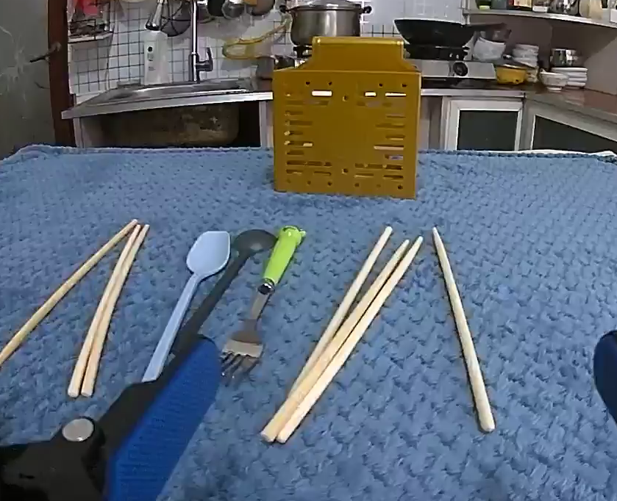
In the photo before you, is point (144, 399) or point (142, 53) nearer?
point (144, 399)

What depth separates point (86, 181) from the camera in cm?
55.1

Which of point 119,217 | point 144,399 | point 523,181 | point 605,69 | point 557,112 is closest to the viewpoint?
point 144,399

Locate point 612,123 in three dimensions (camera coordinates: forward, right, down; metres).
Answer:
(1.004, 0.824, -0.343)

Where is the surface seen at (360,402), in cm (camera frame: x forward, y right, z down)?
(21.3, 2.3, 7.5)

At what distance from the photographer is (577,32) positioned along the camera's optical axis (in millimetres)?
1643

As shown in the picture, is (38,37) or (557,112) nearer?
(557,112)

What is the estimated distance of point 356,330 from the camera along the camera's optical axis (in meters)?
0.261

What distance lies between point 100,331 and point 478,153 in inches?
21.59

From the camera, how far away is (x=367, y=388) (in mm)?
222

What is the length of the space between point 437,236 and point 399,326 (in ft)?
0.398

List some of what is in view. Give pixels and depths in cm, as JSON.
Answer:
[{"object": "green-handled fork", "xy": [268, 293], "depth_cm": 30.4}, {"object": "dark ladle", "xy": [227, 278], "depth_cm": 32.4}, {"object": "yellow slotted utensil holder", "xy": [346, 131], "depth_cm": 44.4}, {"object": "light blue spoon", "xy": [187, 300], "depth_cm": 29.5}]

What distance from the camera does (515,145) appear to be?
1.462m

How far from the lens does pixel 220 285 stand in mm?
316

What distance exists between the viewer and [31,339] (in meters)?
0.257

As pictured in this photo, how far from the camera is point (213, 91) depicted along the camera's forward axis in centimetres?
124.0

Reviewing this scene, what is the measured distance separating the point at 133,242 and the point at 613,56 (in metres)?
1.974

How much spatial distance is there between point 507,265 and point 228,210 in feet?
0.871
